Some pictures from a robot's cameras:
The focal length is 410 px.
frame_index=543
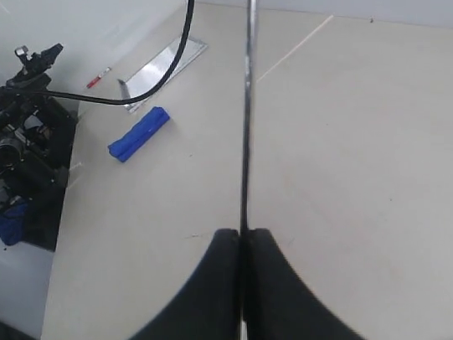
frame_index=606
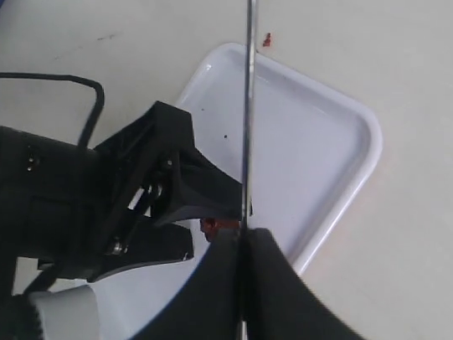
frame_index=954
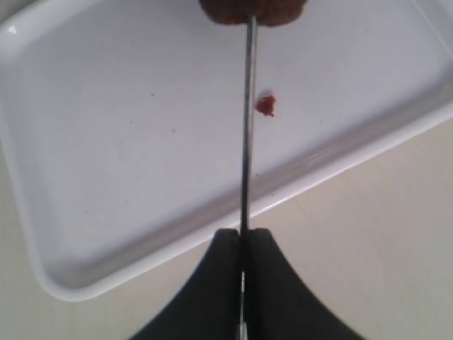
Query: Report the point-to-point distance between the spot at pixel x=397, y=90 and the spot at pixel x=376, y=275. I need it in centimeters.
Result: 9.1 cm
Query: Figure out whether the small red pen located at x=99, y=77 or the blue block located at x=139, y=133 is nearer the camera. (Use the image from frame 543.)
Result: the blue block
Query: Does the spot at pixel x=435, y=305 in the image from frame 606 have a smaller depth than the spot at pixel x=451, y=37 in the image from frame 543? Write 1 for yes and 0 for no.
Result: 1
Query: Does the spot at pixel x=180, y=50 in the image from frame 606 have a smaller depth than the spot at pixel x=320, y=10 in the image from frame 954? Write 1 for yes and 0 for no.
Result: 0
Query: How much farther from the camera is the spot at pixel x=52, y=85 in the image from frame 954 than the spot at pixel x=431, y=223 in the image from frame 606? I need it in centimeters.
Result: 5.4 cm
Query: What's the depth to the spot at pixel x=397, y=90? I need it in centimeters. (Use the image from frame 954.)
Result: 20.4 cm
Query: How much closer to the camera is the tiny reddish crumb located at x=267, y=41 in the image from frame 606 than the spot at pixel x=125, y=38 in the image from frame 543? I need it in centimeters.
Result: 159.0 cm
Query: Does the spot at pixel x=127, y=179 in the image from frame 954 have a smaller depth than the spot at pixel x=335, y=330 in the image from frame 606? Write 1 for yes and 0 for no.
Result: 0
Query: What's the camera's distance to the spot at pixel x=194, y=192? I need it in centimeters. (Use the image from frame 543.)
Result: 62.0 cm
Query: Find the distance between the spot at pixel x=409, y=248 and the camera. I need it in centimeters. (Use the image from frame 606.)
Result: 21.9 cm
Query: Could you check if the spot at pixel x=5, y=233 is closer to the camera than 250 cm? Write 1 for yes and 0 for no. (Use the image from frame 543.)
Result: 1
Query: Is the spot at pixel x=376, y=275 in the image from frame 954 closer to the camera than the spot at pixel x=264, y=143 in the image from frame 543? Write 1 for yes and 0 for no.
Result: 1
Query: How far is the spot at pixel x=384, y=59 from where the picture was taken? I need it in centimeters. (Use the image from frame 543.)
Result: 55.9 cm
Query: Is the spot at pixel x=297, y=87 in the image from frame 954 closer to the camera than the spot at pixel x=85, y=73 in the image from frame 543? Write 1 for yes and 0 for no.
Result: 1
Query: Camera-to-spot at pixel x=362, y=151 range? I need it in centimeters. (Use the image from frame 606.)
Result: 24.9 cm
